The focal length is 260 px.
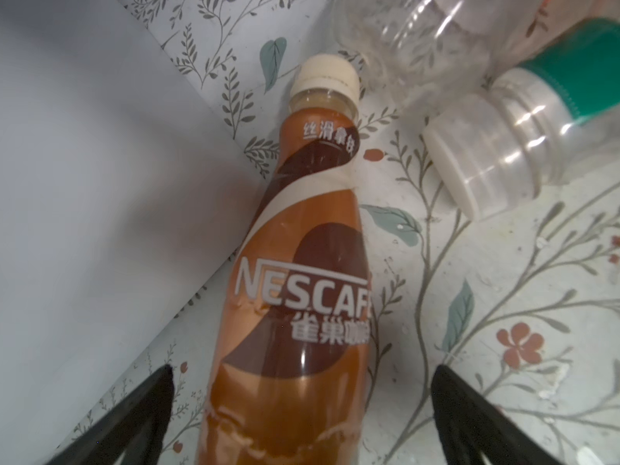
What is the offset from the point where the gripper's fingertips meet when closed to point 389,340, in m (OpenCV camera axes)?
(0.040, -0.005, 0.027)

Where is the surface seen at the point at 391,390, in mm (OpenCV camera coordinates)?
(36, 67, 119)

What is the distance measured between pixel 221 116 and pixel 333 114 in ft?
0.315

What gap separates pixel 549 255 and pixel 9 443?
0.926 ft

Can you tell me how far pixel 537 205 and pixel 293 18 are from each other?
0.514 feet

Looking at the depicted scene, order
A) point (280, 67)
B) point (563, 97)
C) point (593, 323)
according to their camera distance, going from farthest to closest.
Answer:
point (280, 67), point (593, 323), point (563, 97)

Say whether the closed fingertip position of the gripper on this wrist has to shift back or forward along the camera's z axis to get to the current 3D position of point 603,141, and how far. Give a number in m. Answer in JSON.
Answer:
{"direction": "back", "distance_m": 0.021}

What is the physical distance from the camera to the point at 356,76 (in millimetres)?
115

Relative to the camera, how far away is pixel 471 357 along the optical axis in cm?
11.0

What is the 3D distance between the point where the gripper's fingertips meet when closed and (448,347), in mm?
66

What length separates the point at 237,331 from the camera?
85 millimetres

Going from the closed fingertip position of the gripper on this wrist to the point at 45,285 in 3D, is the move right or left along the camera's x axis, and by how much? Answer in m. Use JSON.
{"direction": "left", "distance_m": 0.080}

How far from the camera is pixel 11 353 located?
0.290ft

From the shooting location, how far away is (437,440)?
0.111 metres

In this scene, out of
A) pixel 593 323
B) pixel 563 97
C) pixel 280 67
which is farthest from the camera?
pixel 280 67

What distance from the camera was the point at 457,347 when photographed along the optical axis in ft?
0.367

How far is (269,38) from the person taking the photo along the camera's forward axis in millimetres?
161

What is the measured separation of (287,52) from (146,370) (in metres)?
0.212

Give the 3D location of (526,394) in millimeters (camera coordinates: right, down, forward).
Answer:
(83, 58, 103)

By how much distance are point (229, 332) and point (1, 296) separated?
0.215 ft

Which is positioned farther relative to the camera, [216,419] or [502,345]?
[502,345]

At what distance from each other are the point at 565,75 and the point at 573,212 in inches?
2.13

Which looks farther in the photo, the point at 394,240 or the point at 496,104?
the point at 394,240

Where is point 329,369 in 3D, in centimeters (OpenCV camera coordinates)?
(0.6, 3.8, 7.8)

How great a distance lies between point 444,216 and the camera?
4.64 inches

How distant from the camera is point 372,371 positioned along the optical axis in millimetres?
123

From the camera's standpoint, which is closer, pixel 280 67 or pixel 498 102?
pixel 498 102
